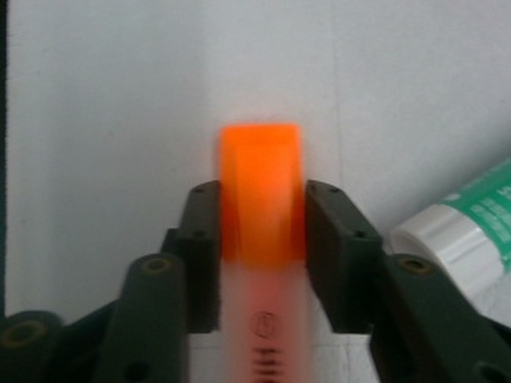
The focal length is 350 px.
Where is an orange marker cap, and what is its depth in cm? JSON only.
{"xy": [262, 182], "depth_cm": 8.7}
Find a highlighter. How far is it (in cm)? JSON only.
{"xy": [264, 284], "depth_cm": 9.1}
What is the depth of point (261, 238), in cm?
8.7
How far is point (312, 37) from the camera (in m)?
0.11
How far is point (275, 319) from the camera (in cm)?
9.1
